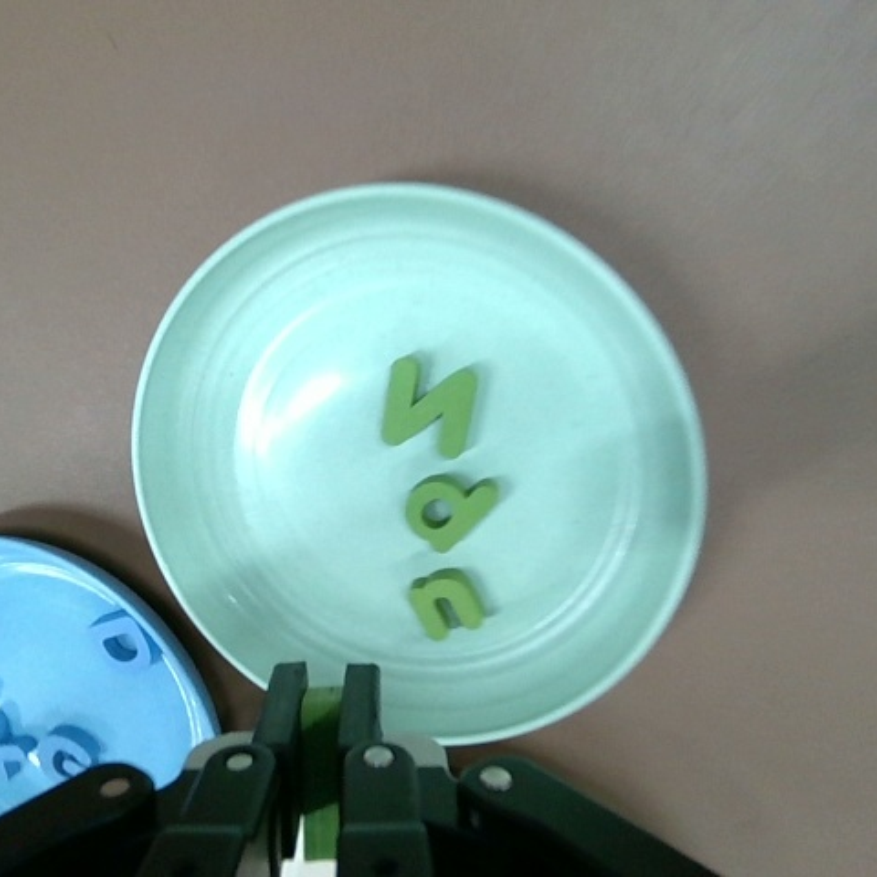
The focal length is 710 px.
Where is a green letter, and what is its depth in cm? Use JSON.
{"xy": [412, 412], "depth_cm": 24.6}
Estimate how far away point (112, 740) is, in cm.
33.5
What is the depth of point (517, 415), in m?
0.243
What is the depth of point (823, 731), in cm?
24.9
